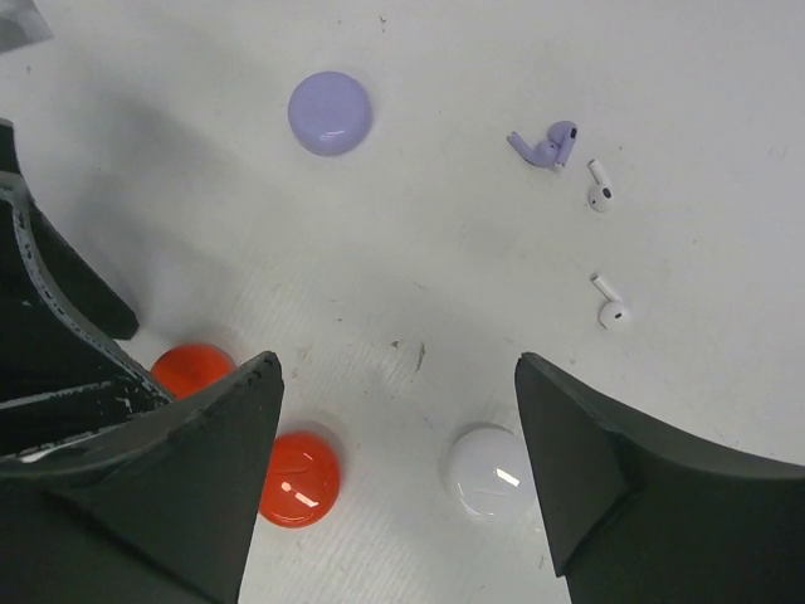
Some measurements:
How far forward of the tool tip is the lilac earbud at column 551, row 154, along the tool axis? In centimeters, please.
About 16.7 cm
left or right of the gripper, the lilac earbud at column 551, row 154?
Right
